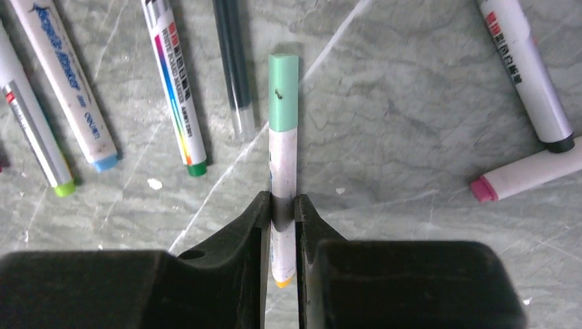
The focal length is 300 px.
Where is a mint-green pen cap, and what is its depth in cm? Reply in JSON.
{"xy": [283, 62], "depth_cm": 11.8}
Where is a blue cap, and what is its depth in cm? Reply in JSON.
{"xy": [106, 164], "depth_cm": 14.5}
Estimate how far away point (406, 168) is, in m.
0.14
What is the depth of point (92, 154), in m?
0.14
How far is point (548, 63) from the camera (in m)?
0.11
